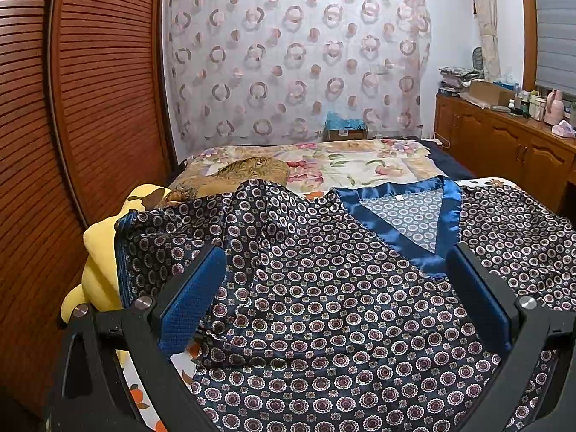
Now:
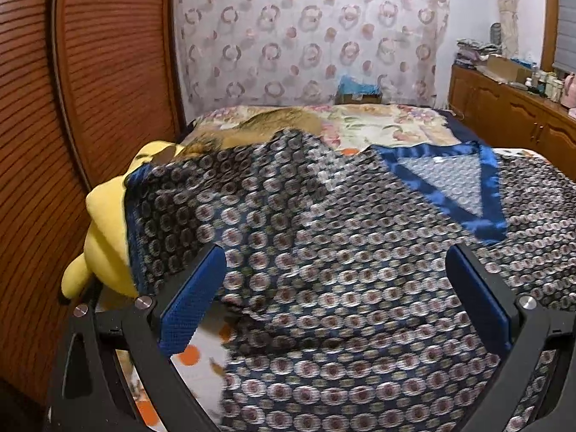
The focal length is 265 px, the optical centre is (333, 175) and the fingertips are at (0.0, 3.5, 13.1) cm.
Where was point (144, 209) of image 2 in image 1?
[130, 249]
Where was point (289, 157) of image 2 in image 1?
[250, 206]
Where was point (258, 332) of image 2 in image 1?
[216, 349]
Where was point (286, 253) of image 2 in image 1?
[243, 288]
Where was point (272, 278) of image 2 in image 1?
[230, 308]
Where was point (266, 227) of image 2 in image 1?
[227, 266]
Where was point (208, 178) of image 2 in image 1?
[184, 223]
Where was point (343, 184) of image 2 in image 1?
[303, 227]
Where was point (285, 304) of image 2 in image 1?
[241, 329]
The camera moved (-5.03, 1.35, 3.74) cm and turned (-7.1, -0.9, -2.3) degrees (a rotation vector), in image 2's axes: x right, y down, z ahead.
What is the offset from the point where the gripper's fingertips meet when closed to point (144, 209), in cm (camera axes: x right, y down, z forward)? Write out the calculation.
Same point in image 1: (130, 249)
Lens distortion: too large to triangulate
Depth by eye ≈ 19.9 cm
Right of the camera ≈ -17.7 cm
Down from the camera ≈ 3.2 cm
From the fingertips = (right, down, depth) - fingertips = (-17.7, 3.2, 19.9) - (0.0, 3.5, 13.1) = (-17.7, -0.3, 6.8) cm
Between the fingers? no
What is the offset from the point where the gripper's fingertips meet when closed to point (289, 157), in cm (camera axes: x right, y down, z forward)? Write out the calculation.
Same point in image 1: (250, 206)
Lens distortion: too large to triangulate
Depth by eye ≈ 28.5 cm
Right of the camera = (x - centre x) * depth / focal length = (289 - 333) * 28.5 / 265 = -4.7 cm
Down from the camera = (y - centre y) * depth / focal length = (157 - 175) * 28.5 / 265 = -1.9 cm
From the fingertips = (right, down, depth) - fingertips = (-4.7, -1.9, 28.5) - (0.0, 3.5, 13.1) = (-4.7, -5.4, 15.4) cm
Between the fingers? no
